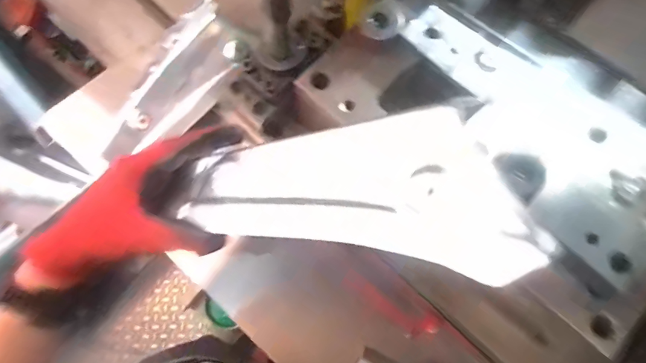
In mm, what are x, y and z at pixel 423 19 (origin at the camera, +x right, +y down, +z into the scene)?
(109, -176, 438)

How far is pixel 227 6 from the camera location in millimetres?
716

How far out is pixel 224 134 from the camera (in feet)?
1.103

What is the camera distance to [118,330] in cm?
76.7

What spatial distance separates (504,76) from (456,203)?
260 millimetres

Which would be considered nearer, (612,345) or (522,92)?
(612,345)

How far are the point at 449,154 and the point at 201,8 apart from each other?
1.734ft

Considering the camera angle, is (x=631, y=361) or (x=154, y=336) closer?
(x=631, y=361)

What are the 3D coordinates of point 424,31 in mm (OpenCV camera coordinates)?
(109, -160, 431)

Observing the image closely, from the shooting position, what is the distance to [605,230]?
0.365m

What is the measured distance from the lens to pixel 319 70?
0.428 metres

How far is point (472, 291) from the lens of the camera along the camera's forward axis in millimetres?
496

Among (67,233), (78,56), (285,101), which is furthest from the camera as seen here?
(78,56)

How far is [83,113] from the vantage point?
706 mm

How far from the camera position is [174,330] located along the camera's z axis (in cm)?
78.9

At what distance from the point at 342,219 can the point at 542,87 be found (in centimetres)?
30.7

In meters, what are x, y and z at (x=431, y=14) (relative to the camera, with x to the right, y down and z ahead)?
(0.120, -0.184, 0.445)

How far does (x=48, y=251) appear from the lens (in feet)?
1.051

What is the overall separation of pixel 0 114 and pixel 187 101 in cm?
73.3

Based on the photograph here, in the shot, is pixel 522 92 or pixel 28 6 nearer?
pixel 522 92

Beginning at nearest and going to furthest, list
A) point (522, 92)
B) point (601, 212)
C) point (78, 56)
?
point (601, 212)
point (522, 92)
point (78, 56)

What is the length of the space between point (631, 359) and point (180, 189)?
0.502m

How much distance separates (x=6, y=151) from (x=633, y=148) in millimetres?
1347
